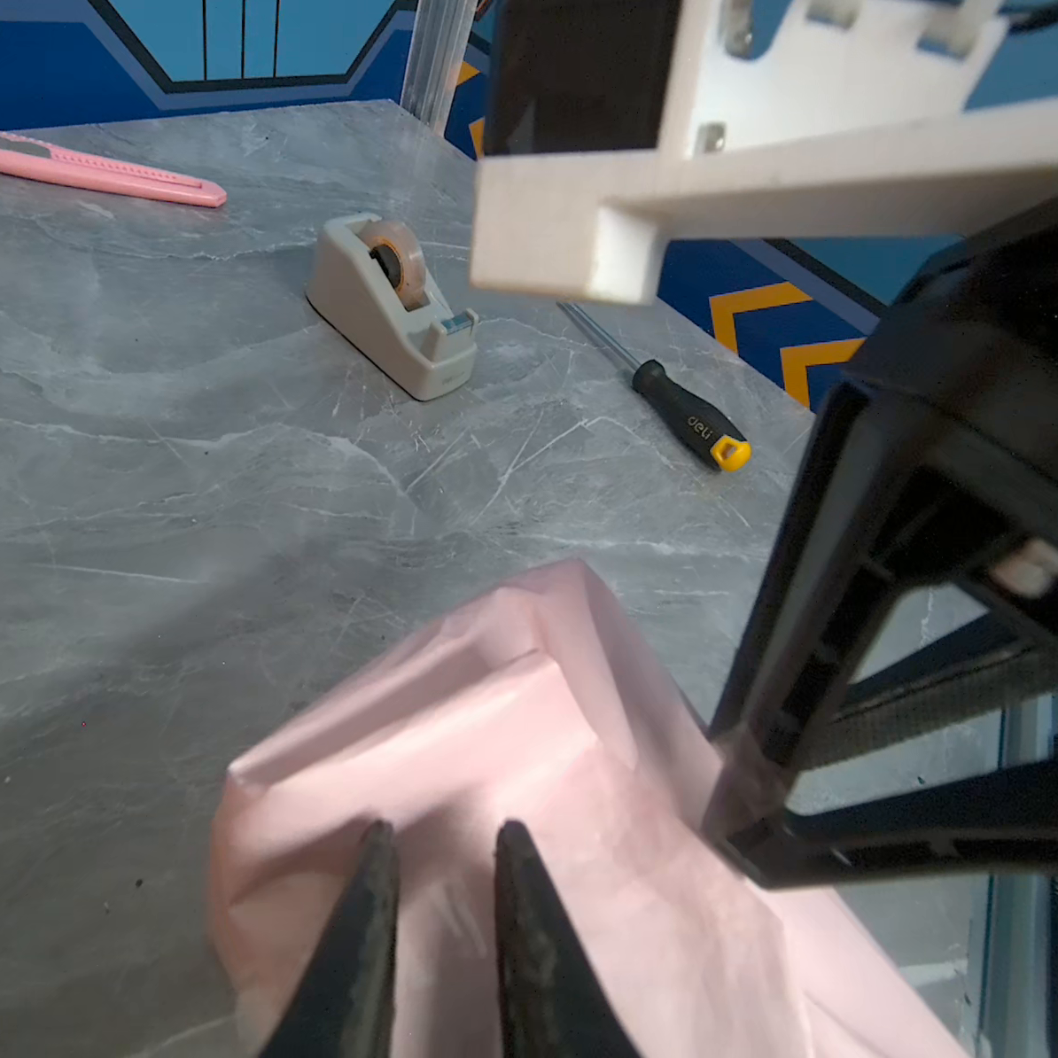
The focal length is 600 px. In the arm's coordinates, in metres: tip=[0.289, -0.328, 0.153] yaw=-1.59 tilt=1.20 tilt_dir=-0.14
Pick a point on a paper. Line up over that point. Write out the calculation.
Paper: pixel (520, 712)
Spot straight below the gripper: (439, 865)
Error right in the image ≈ 0.014 m
Error up in the image ≈ 0.022 m
Image right, in the arm's axes = (cos(yaw), sin(yaw)) = (cos(-1.59), sin(-1.59)) = (-0.019, -1.000)
Image up, in the arm's axes = (-sin(yaw), cos(yaw)) = (1.000, -0.019)
Move = error right × image right + error up × image up = 0.014 × (-0.019, -1.000) + 0.022 × (1.000, -0.019) = (0.022, -0.014) m
Target = tip + move = (0.289, -0.328) + (0.022, -0.014) = (0.311, -0.342) m
Distance to move = √(0.022² + (-0.014)²) = 0.026 m
Lined up already (within 0.02 m)? 0.026 ≥ 0.02, so no
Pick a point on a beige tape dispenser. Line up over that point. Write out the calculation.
Beige tape dispenser: pixel (373, 291)
Spot straight below the gripper: (439, 865)
Error right in the image ≈ -0.016 m
Error up in the image ≈ 0.307 m
Image right, in the arm's axes = (cos(yaw), sin(yaw)) = (cos(-1.59), sin(-1.59)) = (-0.019, -1.000)
Image up, in the arm's axes = (-sin(yaw), cos(yaw)) = (1.000, -0.019)
Move = error right × image right + error up × image up = -0.016 × (-0.019, -1.000) + 0.307 × (1.000, -0.019) = (0.307, 0.010) m
Target = tip + move = (0.289, -0.328) + (0.307, 0.010) = (0.596, -0.318) m
Distance to move = √(0.307² + 0.010²) = 0.307 m
Lined up already (within 0.02 m)? 0.307 ≥ 0.02, so no
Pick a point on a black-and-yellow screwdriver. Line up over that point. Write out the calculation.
Black-and-yellow screwdriver: pixel (692, 417)
Spot straight below the gripper: (439, 865)
Error right in the image ≈ 0.215 m
Error up in the image ≈ 0.297 m
Image right, in the arm's axes = (cos(yaw), sin(yaw)) = (cos(-1.59), sin(-1.59)) = (-0.019, -1.000)
Image up, in the arm's axes = (-sin(yaw), cos(yaw)) = (1.000, -0.019)
Move = error right × image right + error up × image up = 0.215 × (-0.019, -1.000) + 0.297 × (1.000, -0.019) = (0.293, -0.221) m
Target = tip + move = (0.289, -0.328) + (0.293, -0.221) = (0.582, -0.549) m
Distance to move = √(0.293² + (-0.221)²) = 0.367 m
Lined up already (within 0.02 m)? 0.367 ≥ 0.02, so no
